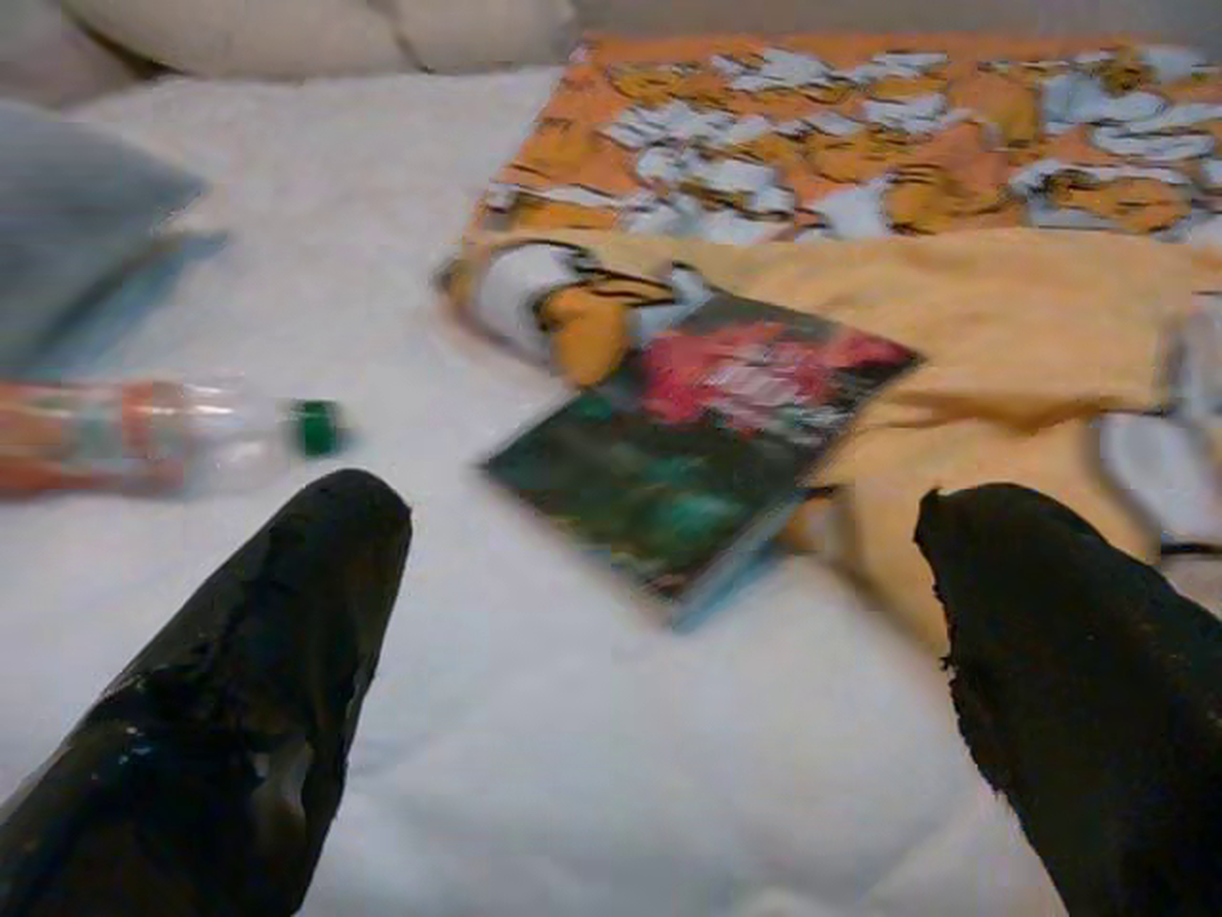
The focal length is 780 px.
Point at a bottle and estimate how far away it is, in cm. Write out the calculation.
Pixel: (146, 438)
Edges: (170, 382), (172, 491)
Size in pixels = sqrt((172 - 170)^2 + (491 - 382)^2) = 109 px
Real size: about 5.6 cm
Depth = focal length * real size / size in pixels = 780 * 5.6 / 109 = 40.1 cm
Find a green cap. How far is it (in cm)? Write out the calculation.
Pixel: (316, 419)
Edges: (315, 403), (323, 455)
Size in pixels = sqrt((323 - 315)^2 + (455 - 403)^2) = 53 px
Real size: about 2.8 cm
Depth = focal length * real size / size in pixels = 780 * 2.8 / 53 = 41.2 cm
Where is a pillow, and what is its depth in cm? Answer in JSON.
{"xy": [86, 201], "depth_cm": 52.4}
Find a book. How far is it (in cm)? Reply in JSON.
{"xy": [673, 469], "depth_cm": 35.5}
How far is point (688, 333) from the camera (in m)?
0.431
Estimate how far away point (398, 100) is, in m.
1.004
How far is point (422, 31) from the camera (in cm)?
112.2
